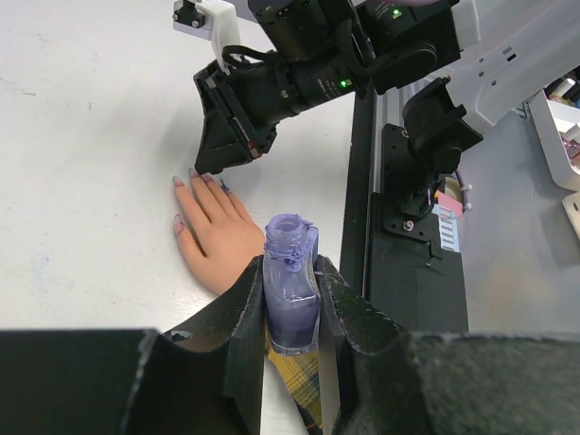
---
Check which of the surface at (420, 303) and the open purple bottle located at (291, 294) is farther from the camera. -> surface at (420, 303)
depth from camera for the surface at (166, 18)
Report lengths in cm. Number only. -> 57.9
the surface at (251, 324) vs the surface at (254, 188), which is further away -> surface at (254, 188)
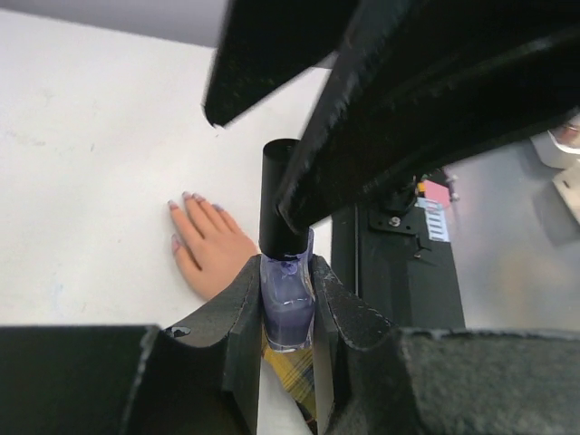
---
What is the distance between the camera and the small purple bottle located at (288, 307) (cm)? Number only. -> 11.4
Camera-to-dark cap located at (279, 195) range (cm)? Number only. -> 9.6
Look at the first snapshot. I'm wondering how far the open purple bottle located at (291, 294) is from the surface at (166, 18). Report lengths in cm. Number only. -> 60.3
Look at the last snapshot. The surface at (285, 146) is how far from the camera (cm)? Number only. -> 9.7
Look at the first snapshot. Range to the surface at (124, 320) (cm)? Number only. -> 35.1
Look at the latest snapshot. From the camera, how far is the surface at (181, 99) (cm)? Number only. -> 56.7
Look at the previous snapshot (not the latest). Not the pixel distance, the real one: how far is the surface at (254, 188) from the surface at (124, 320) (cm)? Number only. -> 20.8
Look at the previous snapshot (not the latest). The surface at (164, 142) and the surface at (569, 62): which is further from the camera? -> surface at (164, 142)
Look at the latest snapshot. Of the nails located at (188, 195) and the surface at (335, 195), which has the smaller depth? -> surface at (335, 195)
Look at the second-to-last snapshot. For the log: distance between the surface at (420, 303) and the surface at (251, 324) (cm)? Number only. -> 38.7
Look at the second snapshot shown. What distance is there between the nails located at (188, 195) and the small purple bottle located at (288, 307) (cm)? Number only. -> 37.8
